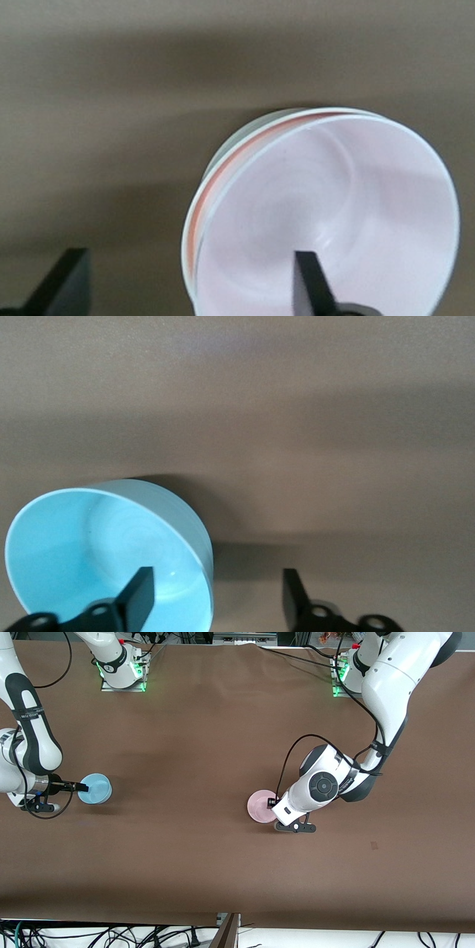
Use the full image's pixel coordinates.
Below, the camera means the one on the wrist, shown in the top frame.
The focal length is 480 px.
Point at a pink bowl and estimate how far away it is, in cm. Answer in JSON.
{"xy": [341, 220], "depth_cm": 24.2}
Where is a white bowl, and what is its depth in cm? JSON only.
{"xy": [241, 142], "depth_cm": 20.2}
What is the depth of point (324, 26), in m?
0.231
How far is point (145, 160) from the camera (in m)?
0.230
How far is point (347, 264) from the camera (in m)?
0.242
